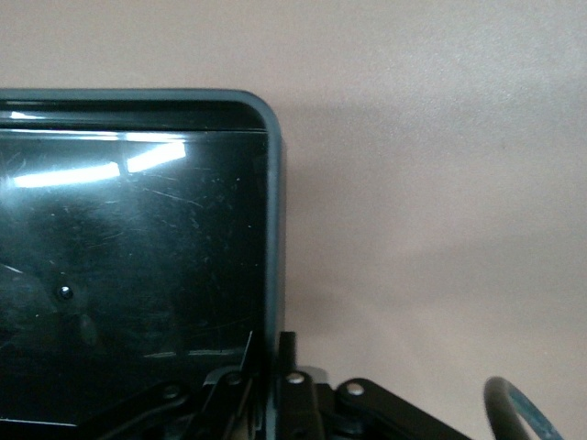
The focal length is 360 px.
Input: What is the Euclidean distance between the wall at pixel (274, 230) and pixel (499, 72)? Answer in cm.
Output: 15.1cm
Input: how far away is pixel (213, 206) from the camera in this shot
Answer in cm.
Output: 18.8cm
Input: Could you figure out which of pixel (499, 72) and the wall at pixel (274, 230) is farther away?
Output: pixel (499, 72)
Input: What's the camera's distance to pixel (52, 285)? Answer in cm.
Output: 20.0cm
